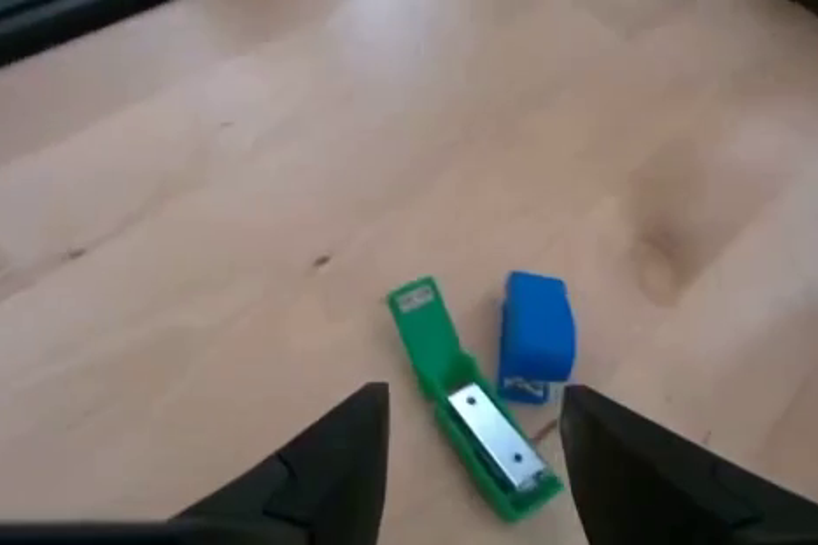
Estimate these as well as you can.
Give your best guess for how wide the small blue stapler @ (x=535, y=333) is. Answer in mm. 21 mm
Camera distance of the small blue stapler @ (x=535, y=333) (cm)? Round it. 16 cm
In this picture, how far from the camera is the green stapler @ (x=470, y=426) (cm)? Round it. 16 cm
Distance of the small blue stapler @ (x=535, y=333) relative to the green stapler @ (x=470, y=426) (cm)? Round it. 3 cm
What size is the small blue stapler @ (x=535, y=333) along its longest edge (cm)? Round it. 4 cm
